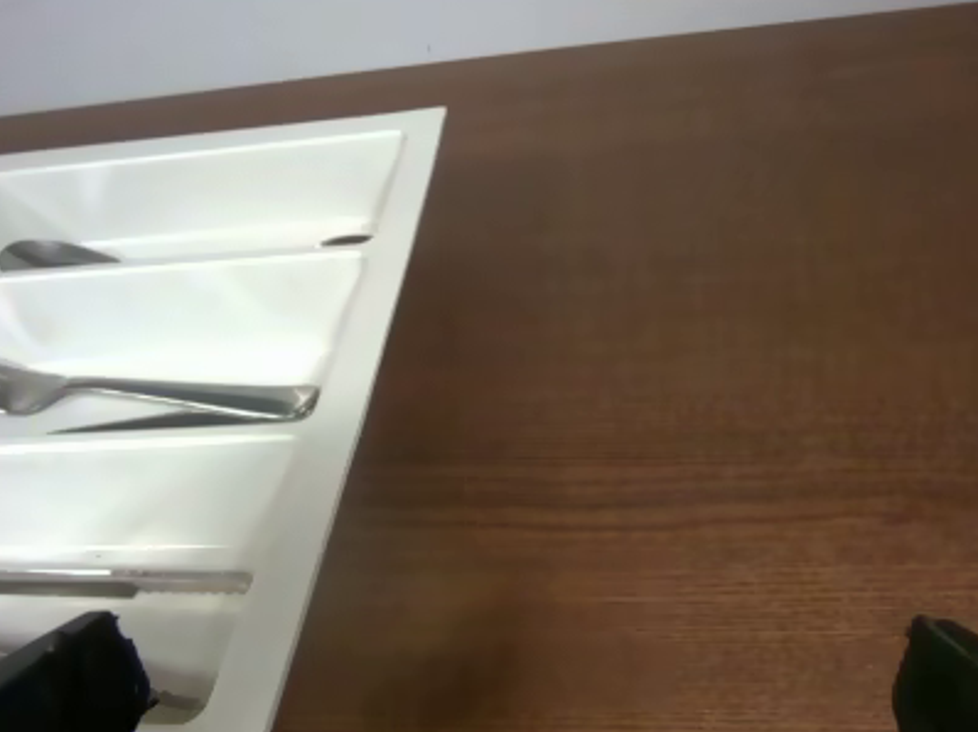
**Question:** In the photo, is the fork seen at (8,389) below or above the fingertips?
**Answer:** above

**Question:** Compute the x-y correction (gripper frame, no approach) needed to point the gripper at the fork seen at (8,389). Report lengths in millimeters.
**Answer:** 253 millimeters left and 105 millimeters down

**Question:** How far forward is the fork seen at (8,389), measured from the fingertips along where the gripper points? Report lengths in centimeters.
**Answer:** roughly 28.0 centimeters

